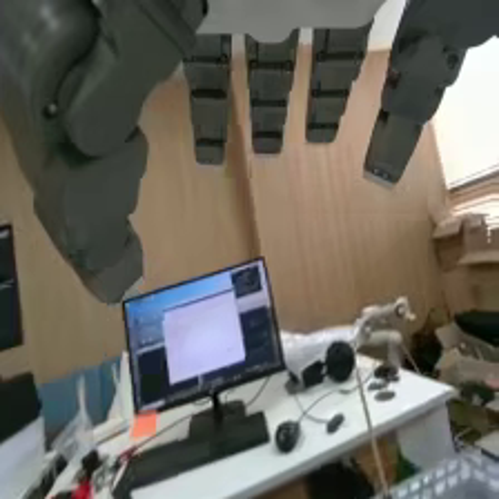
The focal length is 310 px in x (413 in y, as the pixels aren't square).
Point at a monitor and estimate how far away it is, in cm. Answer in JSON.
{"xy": [203, 337], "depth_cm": 109.1}
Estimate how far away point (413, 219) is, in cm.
317.3
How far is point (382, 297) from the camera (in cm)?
298.1
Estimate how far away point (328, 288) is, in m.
2.796
